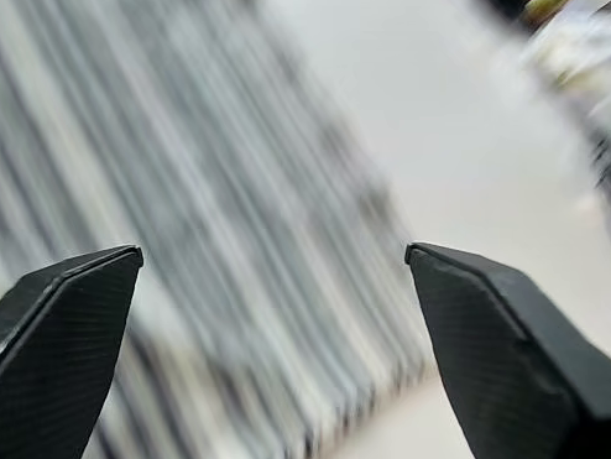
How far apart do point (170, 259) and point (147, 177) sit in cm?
4.3

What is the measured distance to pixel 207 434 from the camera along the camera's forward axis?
0.135m

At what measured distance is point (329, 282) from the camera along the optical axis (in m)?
0.212

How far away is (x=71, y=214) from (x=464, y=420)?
0.148m

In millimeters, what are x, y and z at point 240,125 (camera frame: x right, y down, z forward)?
(-40, -64, 230)

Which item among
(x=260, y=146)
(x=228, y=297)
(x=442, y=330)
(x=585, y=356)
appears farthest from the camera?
(x=260, y=146)

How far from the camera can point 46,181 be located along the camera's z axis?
0.471 ft

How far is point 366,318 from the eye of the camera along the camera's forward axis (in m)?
0.217

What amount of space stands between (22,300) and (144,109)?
15.2cm

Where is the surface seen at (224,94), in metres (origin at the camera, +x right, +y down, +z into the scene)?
(-0.051, -0.085, 0.234)

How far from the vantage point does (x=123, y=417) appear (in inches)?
4.79

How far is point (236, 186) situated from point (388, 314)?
119mm

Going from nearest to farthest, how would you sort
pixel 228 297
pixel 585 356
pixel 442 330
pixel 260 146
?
pixel 585 356 → pixel 442 330 → pixel 228 297 → pixel 260 146

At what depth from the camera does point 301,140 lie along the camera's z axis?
0.854 ft

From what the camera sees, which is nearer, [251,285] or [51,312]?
[51,312]

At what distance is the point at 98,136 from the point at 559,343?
18.2 cm

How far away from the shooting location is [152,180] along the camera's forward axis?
174 mm

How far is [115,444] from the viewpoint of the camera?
0.384 ft

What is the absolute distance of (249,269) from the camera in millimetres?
183

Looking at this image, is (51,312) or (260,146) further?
(260,146)

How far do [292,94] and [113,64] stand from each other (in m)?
0.127

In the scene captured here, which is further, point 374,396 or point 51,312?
point 374,396

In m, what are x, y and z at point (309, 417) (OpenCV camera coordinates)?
(0.002, 0.082, 0.164)
